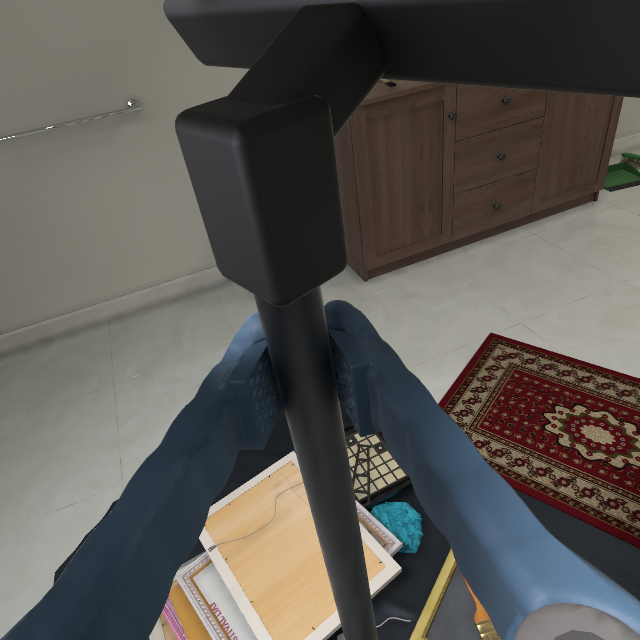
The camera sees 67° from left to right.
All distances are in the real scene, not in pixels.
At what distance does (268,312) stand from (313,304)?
1.2 cm

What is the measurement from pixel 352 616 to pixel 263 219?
0.734 ft

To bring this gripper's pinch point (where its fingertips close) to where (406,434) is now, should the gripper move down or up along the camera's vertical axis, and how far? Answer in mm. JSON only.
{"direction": "down", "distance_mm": 18}

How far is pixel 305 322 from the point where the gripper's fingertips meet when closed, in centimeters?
4.4

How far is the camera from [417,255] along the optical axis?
2.323 m

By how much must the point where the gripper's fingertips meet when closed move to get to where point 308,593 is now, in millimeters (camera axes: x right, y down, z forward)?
(-21, 611, 927)

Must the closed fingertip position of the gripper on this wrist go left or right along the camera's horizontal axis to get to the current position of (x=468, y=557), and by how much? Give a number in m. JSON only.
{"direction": "right", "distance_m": 0.033}

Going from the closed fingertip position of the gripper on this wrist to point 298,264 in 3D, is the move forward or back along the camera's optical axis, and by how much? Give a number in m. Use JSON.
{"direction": "back", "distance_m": 0.061}

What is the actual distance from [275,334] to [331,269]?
26 millimetres

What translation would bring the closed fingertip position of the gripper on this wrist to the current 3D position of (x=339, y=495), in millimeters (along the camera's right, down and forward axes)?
(12, 57, 7)

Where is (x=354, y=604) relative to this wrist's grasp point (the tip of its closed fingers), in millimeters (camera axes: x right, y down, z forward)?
(22, 130, 61)

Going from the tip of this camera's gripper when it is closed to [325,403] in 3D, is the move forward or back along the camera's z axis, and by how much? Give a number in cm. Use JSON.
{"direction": "back", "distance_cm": 2.2}

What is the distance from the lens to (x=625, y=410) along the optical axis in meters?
1.501

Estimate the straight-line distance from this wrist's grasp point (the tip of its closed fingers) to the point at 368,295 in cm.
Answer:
202.3

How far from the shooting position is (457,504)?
0.091 m

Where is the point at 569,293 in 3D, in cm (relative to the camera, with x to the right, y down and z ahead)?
(102.5, -10.9, 200.0)

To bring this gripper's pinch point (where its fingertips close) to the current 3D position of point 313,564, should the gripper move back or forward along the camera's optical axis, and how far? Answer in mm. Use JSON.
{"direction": "forward", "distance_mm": 978}

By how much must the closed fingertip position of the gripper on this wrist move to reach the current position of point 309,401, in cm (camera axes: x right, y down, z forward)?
(0.2, 1.6, -2.5)

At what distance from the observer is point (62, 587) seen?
0.278 ft

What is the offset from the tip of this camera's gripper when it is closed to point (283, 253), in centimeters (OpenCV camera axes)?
(-0.3, -2.4, -6.6)
